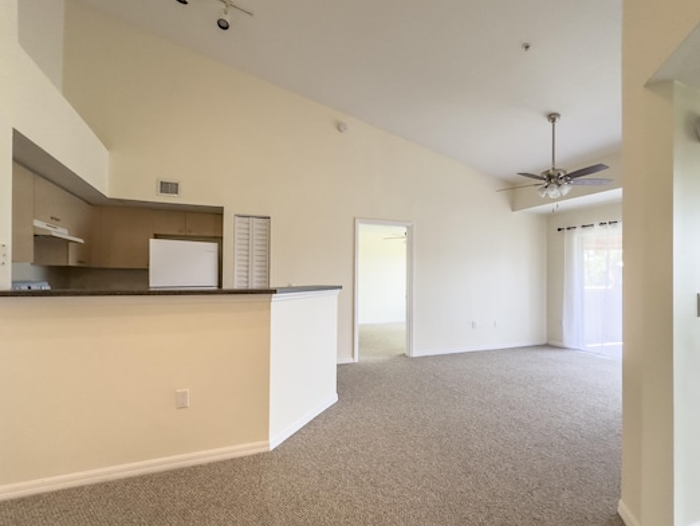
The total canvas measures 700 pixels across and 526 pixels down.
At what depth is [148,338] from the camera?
2145 millimetres

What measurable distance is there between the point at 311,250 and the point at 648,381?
12.4ft

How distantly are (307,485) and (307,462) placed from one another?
256mm

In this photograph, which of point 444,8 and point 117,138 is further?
point 117,138

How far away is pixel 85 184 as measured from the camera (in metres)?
3.46

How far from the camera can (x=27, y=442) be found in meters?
1.93

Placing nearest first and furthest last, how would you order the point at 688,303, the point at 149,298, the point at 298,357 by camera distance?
the point at 688,303 → the point at 149,298 → the point at 298,357

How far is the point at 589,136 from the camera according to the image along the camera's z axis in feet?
14.3

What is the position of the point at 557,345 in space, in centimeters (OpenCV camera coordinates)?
(374, 150, 617)

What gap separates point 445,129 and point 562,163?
6.20 feet

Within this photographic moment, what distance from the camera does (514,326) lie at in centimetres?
622

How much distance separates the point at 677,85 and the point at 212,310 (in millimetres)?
2720

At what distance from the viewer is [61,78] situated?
376cm

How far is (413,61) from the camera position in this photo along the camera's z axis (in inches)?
141

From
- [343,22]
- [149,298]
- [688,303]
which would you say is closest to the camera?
[688,303]

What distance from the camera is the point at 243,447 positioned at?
7.58 feet

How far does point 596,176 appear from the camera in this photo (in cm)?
490

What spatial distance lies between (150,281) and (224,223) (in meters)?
1.06

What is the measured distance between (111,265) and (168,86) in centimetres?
220

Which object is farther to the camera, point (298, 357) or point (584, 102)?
point (584, 102)

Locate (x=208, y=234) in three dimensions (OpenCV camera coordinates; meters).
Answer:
(-1.85, -0.36, 4.63)

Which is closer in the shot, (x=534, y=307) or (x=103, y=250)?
(x=103, y=250)

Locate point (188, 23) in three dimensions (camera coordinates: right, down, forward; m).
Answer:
(-1.69, -2.50, 3.83)
